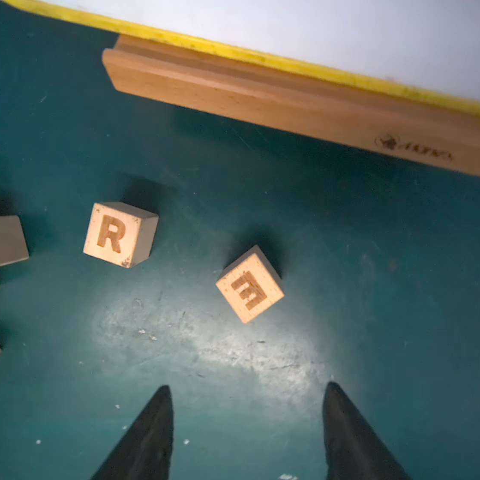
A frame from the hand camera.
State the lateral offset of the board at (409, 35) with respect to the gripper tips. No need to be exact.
Something like 67 millimetres right.
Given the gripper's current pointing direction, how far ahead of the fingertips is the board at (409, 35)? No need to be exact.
Still 86 millimetres.
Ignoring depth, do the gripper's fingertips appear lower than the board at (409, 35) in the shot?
Yes.
